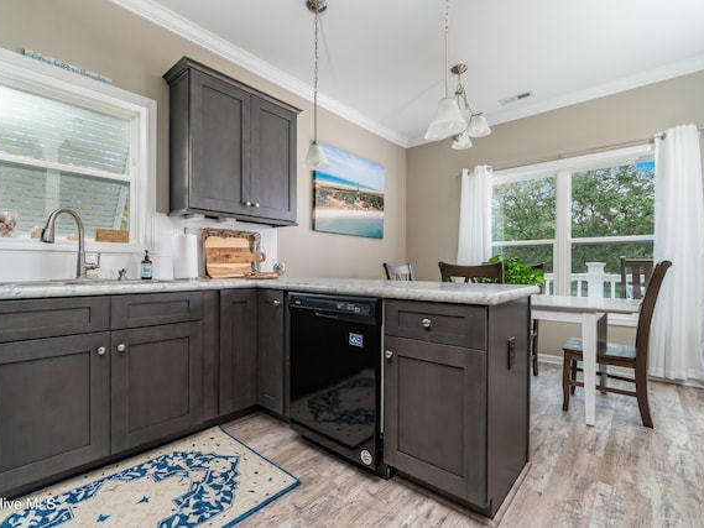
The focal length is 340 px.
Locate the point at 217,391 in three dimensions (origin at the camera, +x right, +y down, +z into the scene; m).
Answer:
(-0.83, 0.78, 2.06)

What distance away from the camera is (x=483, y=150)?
4274mm

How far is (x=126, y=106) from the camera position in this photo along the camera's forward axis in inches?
87.9

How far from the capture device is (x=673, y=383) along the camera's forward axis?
10.3ft

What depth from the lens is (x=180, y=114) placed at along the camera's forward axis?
2314mm

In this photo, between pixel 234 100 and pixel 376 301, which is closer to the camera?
pixel 376 301

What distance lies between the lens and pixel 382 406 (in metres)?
1.58

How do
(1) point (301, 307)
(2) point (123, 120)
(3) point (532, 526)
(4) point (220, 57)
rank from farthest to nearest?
(4) point (220, 57) > (2) point (123, 120) > (1) point (301, 307) > (3) point (532, 526)

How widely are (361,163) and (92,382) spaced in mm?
3421

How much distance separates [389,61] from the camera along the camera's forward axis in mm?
3045

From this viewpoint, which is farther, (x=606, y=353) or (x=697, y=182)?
(x=697, y=182)

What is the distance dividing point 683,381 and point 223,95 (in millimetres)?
4453

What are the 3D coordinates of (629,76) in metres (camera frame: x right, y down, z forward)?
(2.62, -1.78, 3.34)

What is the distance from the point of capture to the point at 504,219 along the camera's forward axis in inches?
169

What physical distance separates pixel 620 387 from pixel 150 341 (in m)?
3.57

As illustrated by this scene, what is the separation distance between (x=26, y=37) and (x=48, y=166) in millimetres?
693

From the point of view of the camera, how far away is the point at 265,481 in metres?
1.59

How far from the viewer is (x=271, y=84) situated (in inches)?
125

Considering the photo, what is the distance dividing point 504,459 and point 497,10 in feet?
9.19

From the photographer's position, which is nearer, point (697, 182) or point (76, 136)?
point (76, 136)

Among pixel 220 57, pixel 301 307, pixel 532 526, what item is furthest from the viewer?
pixel 220 57

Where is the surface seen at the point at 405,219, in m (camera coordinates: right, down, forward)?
(0.76, -0.64, 4.94)

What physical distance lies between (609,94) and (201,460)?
15.2 feet
